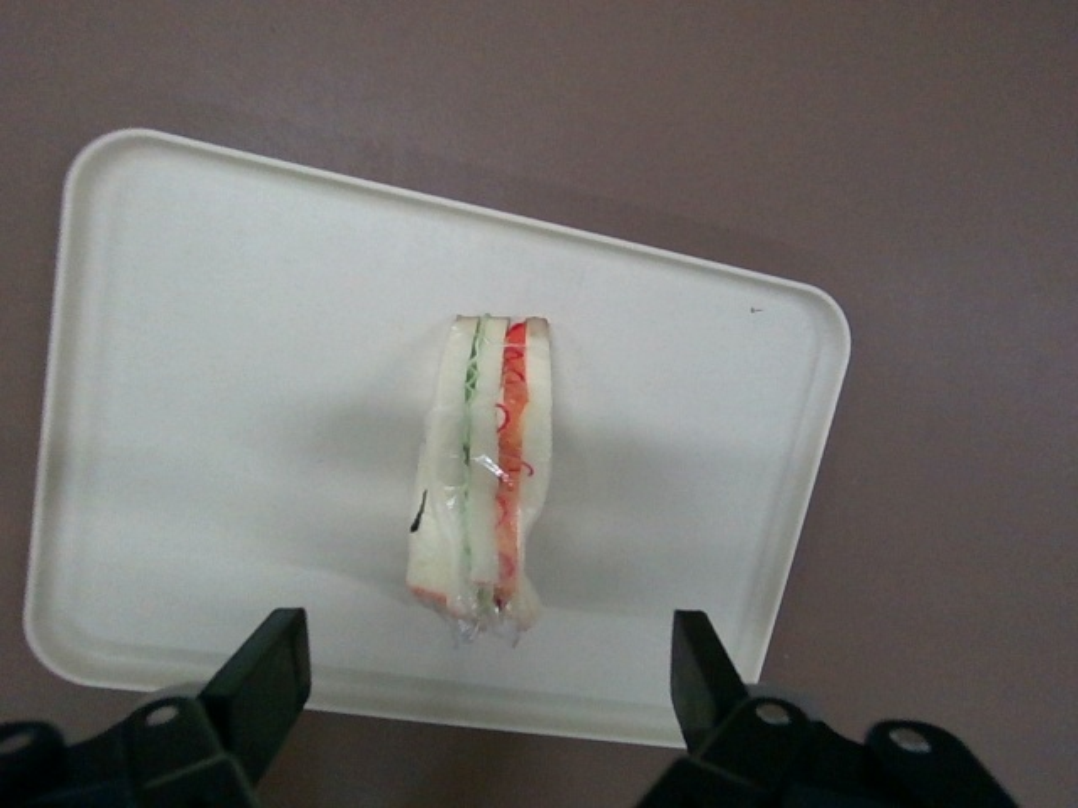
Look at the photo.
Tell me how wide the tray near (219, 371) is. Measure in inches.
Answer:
Around 11 in across.
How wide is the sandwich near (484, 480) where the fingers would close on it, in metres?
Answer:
Just about 0.06 m.
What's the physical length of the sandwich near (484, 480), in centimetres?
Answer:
My estimate is 14 cm.
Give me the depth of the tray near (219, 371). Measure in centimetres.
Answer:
It's 31 cm away.
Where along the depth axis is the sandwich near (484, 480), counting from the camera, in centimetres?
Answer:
Somewhere near 28 cm.
